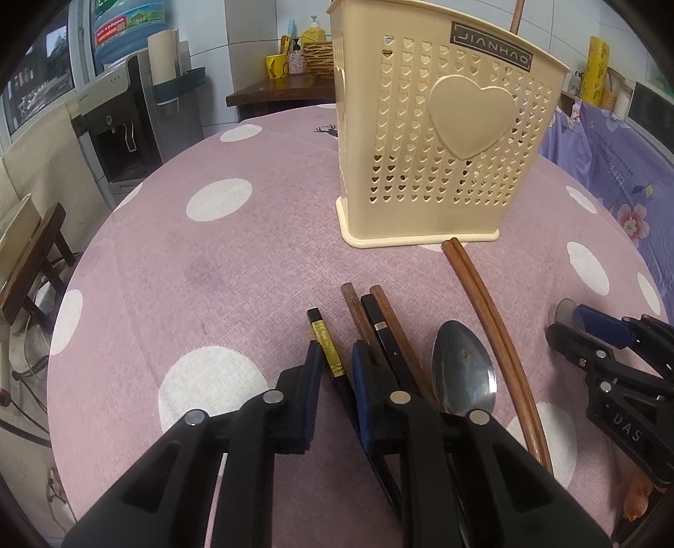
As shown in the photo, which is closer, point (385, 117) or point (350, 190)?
point (385, 117)

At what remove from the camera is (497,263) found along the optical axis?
0.17 m

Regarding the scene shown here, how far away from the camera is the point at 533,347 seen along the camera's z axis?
0.415 ft

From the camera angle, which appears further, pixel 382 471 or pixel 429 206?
pixel 429 206

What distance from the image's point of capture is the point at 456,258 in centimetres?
16.5

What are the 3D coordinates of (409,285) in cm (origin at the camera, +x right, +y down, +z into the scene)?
(4.5, 0.2, 15.7)

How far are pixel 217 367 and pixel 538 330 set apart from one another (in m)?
0.20

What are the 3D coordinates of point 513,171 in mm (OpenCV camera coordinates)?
(119, -75, 132)

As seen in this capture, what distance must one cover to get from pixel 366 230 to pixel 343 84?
3.72 inches

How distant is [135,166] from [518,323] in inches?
39.96

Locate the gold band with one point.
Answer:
(327, 352)

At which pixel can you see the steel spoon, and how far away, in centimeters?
(464,367), 10.6 centimeters

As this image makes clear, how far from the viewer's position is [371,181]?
0.14 m

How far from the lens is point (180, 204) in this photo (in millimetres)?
219

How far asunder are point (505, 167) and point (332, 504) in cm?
21.2

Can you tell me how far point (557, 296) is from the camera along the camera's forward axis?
150mm

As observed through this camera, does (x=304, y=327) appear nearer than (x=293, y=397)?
No

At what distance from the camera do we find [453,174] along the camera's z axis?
0.13m

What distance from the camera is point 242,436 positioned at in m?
0.06
